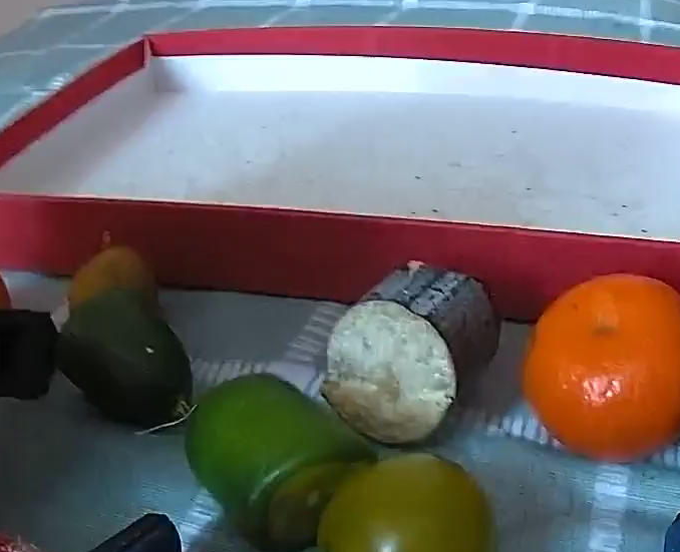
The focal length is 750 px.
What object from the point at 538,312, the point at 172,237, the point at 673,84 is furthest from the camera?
the point at 673,84

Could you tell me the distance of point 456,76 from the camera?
0.367 meters

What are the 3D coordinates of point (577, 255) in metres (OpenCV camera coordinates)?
(0.063, -0.006, 0.194)

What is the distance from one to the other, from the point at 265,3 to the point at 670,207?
42.6 centimetres

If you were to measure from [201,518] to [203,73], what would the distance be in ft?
0.962

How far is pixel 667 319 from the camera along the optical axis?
159mm

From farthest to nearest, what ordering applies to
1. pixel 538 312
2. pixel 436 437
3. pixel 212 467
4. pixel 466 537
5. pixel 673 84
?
1. pixel 673 84
2. pixel 538 312
3. pixel 436 437
4. pixel 212 467
5. pixel 466 537

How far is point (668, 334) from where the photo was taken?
6.15 inches

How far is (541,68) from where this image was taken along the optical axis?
13.96 inches

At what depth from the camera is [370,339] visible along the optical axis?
0.175 metres

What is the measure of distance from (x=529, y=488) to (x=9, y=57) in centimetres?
55.6

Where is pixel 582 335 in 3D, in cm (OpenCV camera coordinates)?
(5.5, 1.3, 16.4)

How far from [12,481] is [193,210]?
9.4 centimetres

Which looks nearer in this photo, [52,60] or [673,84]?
[673,84]

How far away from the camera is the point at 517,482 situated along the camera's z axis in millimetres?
168

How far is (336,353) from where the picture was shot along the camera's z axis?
0.181m

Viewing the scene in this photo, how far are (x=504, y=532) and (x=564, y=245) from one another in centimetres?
7.9

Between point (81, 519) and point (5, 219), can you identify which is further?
point (5, 219)

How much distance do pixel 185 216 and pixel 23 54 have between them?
1.406ft

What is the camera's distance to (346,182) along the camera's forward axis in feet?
0.982

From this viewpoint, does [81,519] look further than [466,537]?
Yes

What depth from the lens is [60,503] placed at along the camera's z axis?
0.174 m

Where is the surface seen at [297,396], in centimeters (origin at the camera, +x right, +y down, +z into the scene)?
(-0.9, 2.5, 15.8)
